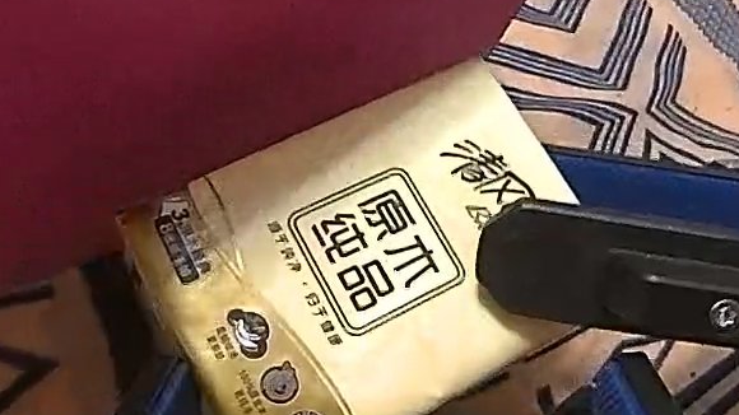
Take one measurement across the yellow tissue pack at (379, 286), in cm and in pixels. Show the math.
Real size: about 5.1 cm
Edge pixels: (296, 136), (444, 402)
Apparent size = sqrt((444 - 296)^2 + (402 - 136)^2) = 304 px
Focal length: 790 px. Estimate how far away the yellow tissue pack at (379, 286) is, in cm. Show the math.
Depth = focal length * real size / apparent size = 790 * 5.1 / 304 = 13.3 cm
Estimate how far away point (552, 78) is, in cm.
27.4
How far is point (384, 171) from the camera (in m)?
0.133
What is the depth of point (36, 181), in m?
0.125
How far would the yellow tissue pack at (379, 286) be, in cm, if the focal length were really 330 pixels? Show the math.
Depth = focal length * real size / apparent size = 330 * 5.1 / 304 = 5.5 cm
